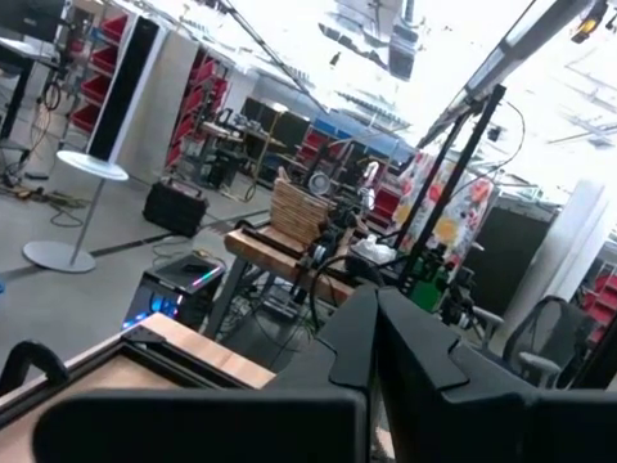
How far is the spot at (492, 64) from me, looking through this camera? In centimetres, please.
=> 257.7 centimetres
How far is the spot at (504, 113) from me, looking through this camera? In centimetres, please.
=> 466.1 centimetres
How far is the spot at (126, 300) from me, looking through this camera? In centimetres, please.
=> 268.6 centimetres
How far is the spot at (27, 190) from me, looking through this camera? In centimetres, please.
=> 354.9 centimetres
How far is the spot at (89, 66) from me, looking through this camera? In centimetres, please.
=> 473.1 centimetres
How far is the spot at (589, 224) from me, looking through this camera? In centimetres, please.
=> 428.7 centimetres
